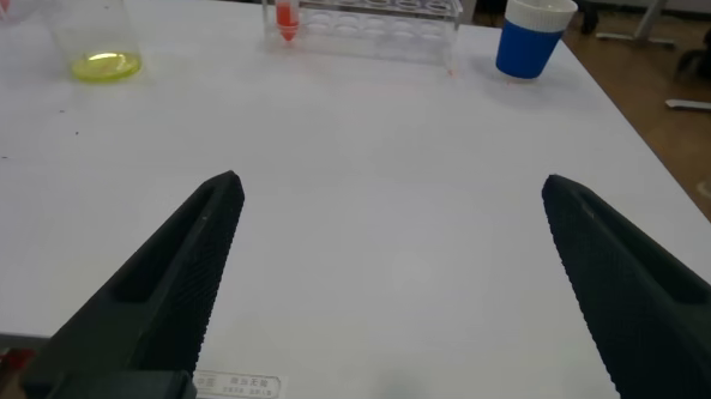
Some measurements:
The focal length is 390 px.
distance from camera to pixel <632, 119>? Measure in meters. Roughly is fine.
1.88m
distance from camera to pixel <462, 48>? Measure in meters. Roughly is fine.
0.56m
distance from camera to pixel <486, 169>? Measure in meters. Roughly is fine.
0.36m
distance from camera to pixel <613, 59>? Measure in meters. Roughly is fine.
2.42m
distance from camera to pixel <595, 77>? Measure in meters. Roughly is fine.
2.21m
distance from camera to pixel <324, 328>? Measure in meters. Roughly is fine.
0.24m
